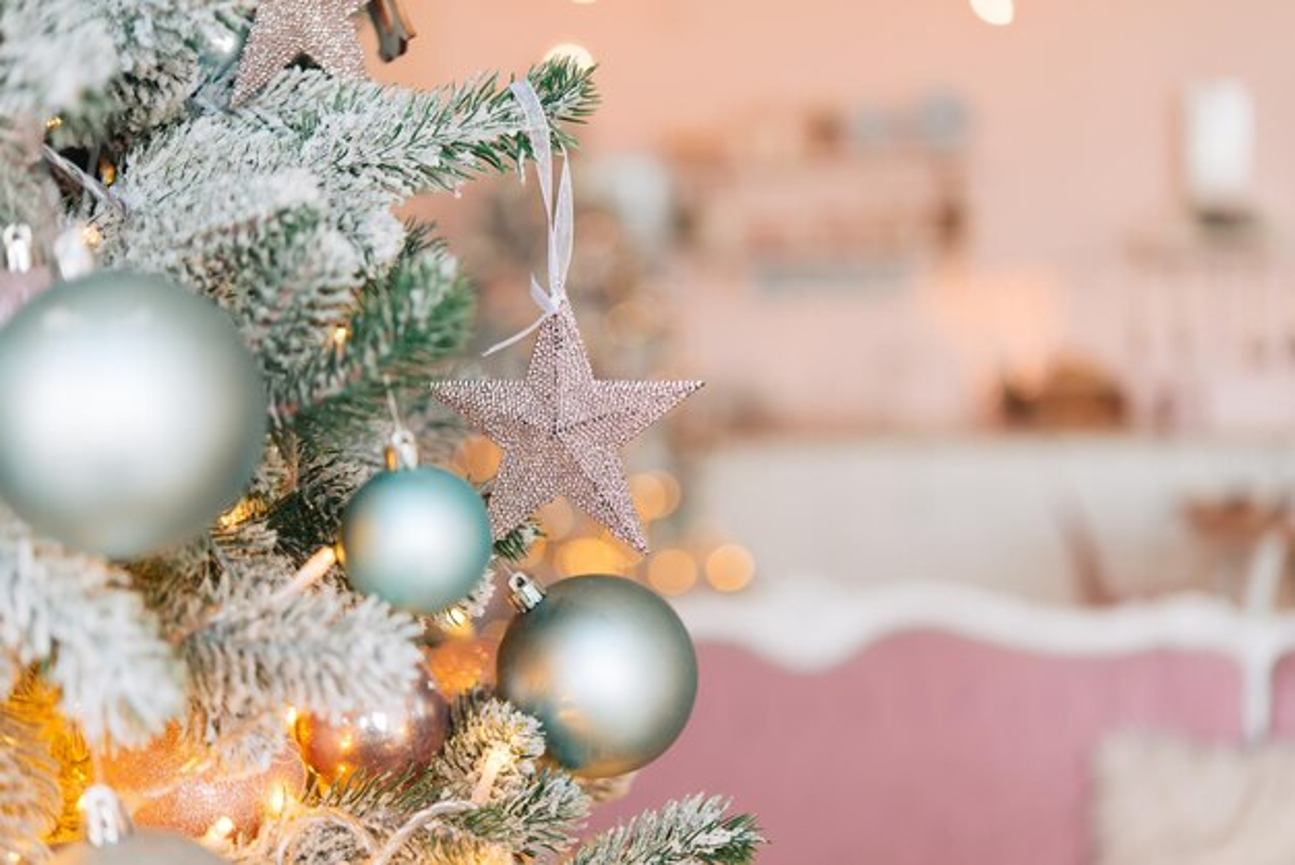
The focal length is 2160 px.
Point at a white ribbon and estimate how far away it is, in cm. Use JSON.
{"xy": [551, 214], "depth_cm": 87.1}
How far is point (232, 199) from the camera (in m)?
0.736
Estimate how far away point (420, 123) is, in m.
0.816
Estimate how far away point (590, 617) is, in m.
0.847
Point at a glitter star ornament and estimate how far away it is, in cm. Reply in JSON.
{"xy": [563, 431], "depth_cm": 89.7}
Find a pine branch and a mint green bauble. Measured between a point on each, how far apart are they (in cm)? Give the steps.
Pine branch: pixel (278, 642), depth ≈ 71.6 cm
Mint green bauble: pixel (600, 673), depth ≈ 84.0 cm
Offset across the image ≈ 10.7 cm
Depth offset = 84.0 − 71.6 = 12.4 cm
Total distance = √(offset across the image² + depth offset²) = √(10.7² + 12.4²) = 16.4 cm
